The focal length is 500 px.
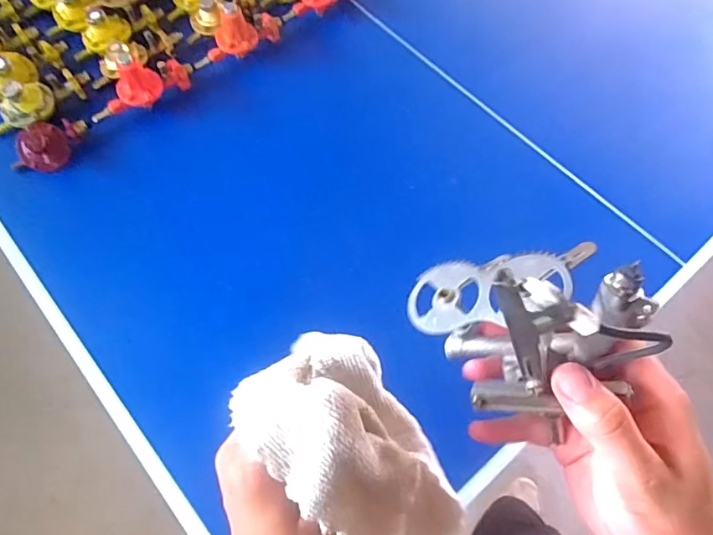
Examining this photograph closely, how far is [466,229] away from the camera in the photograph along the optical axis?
1.002 metres

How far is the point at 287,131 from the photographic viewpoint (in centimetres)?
102.2

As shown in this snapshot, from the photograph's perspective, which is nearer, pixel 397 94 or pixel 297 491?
pixel 297 491

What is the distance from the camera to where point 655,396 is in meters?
0.229

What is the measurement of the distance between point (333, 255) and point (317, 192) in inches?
5.39

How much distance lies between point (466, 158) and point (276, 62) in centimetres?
40.4

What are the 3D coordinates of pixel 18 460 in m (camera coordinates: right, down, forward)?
(-0.964, 0.555, 1.441)

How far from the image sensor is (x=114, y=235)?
0.909m

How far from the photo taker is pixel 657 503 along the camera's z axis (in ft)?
0.676

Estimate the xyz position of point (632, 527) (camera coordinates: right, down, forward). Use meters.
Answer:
(0.122, 0.115, 0.211)

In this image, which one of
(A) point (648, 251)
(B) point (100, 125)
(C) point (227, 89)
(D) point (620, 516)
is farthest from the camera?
(C) point (227, 89)

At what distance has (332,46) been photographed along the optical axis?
0.991 metres

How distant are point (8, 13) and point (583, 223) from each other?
108.4cm

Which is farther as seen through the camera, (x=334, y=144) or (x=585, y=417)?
(x=334, y=144)

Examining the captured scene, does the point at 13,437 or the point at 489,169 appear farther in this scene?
the point at 13,437

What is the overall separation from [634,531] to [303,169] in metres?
0.931

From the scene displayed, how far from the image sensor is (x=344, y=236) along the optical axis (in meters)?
1.090

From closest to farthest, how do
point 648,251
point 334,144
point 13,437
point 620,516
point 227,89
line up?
point 620,516
point 648,251
point 227,89
point 334,144
point 13,437

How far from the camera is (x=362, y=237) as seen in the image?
1.087 metres

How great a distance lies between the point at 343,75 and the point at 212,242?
421 mm

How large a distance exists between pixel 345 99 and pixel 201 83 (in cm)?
27.3

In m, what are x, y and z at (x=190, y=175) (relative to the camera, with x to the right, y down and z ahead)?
(-0.315, -0.173, 0.980)

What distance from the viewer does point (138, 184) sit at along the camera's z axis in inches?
36.71
